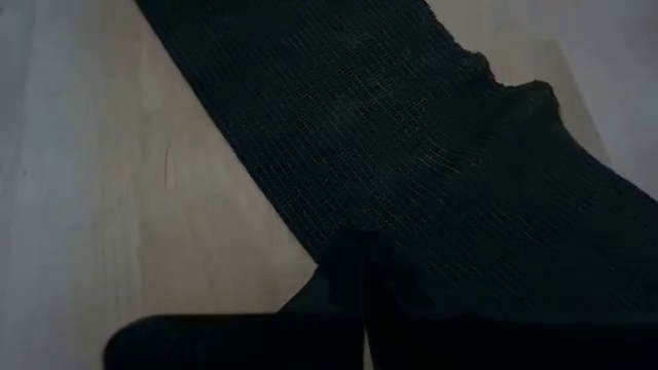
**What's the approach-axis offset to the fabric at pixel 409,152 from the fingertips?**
29 mm

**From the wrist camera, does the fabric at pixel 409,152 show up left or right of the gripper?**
right

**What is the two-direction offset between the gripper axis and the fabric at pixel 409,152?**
20 mm right, 24 mm up

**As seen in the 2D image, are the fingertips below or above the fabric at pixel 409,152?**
below

